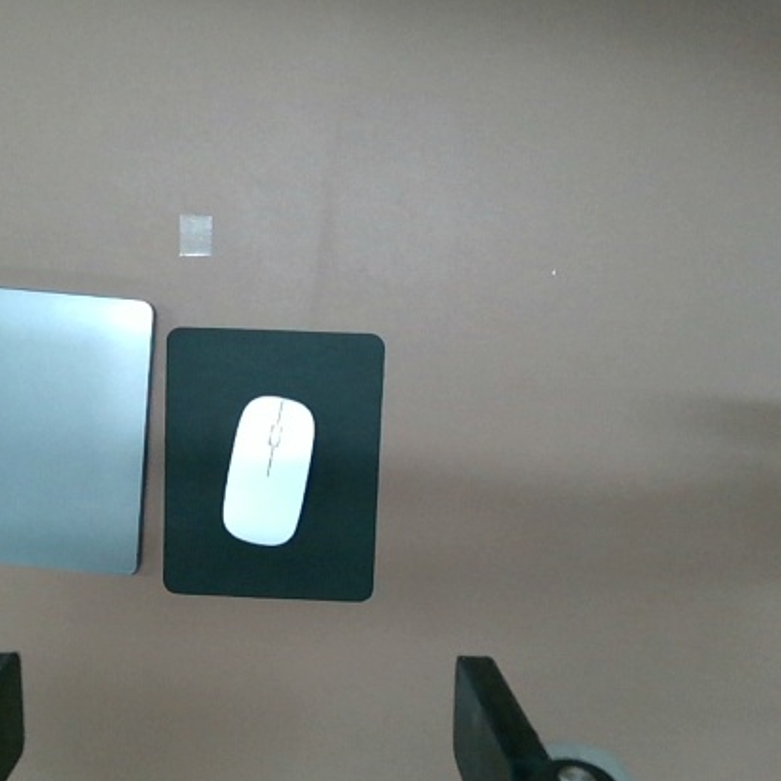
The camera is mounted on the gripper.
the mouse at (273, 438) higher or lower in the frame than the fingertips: higher
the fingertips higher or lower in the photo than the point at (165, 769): higher
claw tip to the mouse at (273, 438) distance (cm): 38
